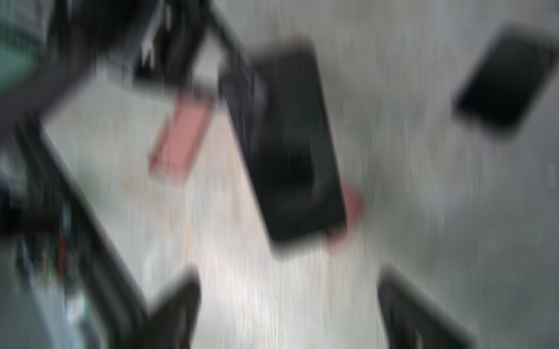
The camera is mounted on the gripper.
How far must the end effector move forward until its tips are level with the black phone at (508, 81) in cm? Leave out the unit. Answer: 22.3
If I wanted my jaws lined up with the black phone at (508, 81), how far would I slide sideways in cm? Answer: right by 30.2
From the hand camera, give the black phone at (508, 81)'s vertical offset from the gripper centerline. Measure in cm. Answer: up by 7.0
